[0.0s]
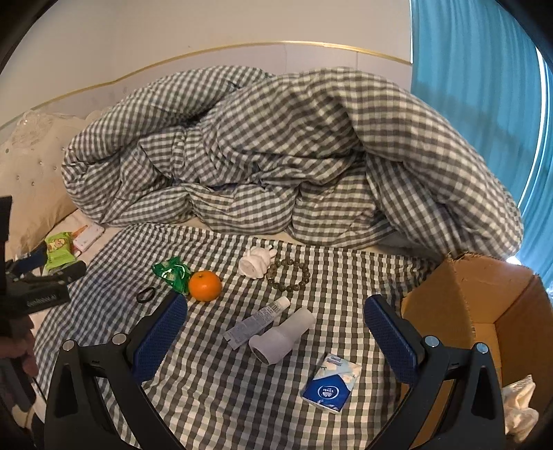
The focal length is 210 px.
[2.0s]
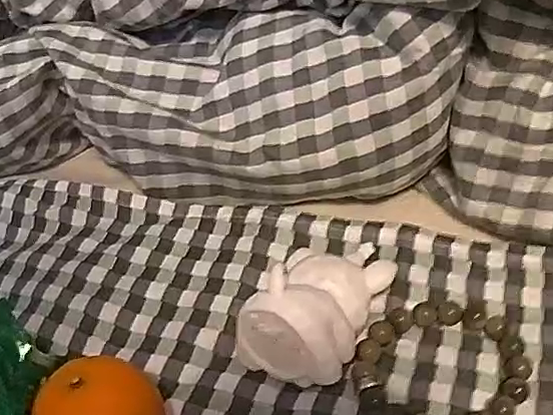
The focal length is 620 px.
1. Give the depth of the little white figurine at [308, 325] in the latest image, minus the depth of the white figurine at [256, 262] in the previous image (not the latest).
-0.112 m
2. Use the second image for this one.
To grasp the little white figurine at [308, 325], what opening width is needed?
0.045 m
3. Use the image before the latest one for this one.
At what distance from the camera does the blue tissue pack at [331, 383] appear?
0.210 m
